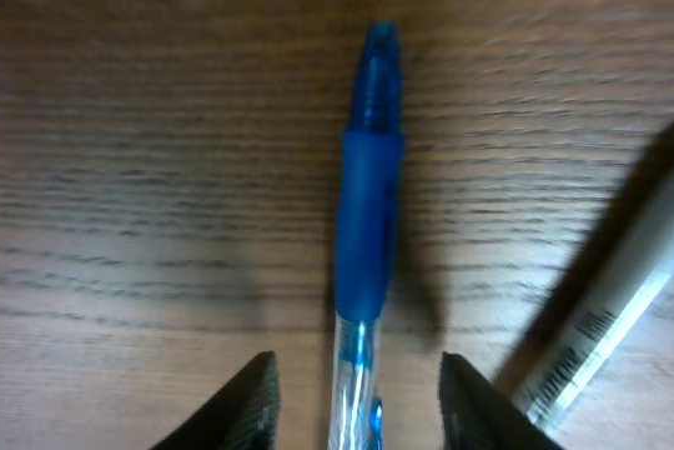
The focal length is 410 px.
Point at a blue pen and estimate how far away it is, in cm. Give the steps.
Pixel: (365, 225)
Edges: (335, 233), (394, 238)
Span in the image = sqrt((394 - 335)**2 + (238 - 233)**2) = 59 px
Physical span ~ 1.2 cm
Depth = focal length * physical span / span in the image = 410 * 1.2 / 59 = 8.3 cm
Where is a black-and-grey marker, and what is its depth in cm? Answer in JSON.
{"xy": [625, 294], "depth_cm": 8.1}
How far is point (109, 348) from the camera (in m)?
0.11
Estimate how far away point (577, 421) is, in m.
0.11
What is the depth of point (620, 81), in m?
0.07
